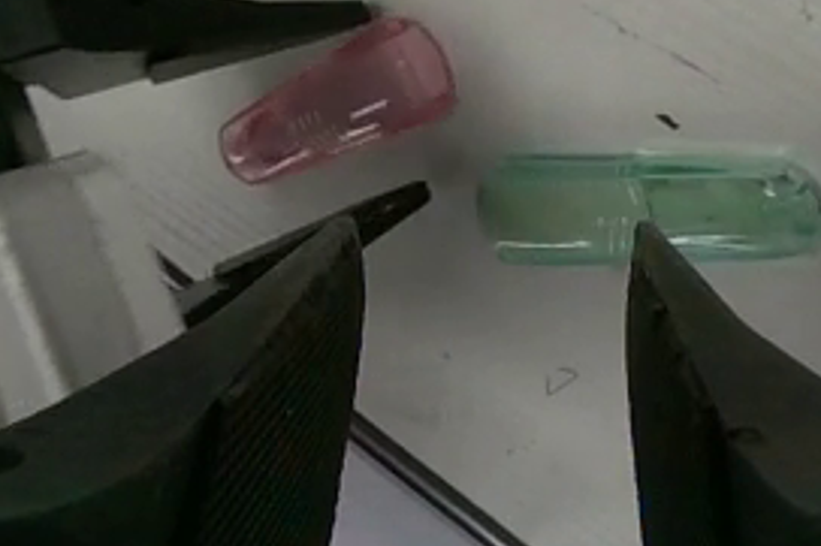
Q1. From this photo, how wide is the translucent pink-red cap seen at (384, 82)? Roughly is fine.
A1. About 1 inch

